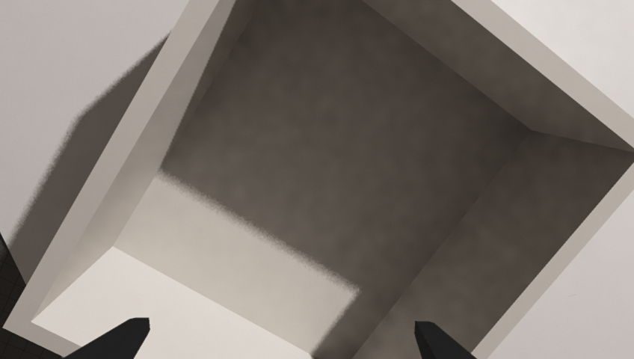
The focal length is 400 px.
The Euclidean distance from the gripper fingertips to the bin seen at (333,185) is 0.090 m.
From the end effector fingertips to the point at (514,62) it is 0.106 m.
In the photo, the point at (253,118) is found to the left of the gripper.
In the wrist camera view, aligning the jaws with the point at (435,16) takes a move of 0.048 m right and 0.087 m up.
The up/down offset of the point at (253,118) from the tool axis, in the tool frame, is 0.051 m up.
